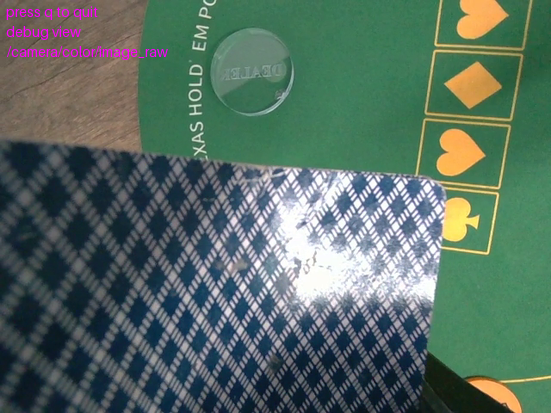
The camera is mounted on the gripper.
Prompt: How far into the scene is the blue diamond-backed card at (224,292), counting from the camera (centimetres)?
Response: 4.9

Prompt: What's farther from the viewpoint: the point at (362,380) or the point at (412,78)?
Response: point at (412,78)

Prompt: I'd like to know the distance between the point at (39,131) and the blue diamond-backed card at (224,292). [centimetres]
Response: 32.0

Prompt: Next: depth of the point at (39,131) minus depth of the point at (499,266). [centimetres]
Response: 5.7

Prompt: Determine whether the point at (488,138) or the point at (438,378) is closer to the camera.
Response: point at (438,378)

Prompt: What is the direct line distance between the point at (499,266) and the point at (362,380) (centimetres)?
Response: 22.5

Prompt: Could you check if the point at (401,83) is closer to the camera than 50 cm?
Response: Yes

